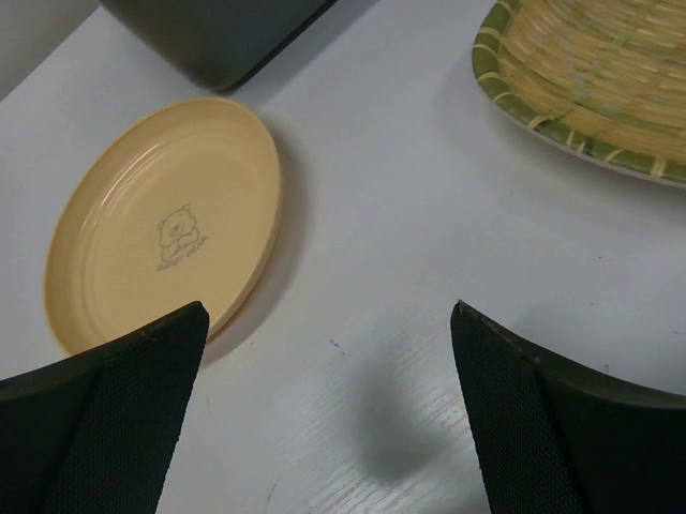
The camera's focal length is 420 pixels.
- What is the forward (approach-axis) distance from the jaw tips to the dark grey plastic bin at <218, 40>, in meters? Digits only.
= 0.219
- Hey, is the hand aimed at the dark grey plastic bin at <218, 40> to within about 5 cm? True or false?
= false
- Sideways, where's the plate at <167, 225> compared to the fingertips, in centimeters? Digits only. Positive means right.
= -12.1
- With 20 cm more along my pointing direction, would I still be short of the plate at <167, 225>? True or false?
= false
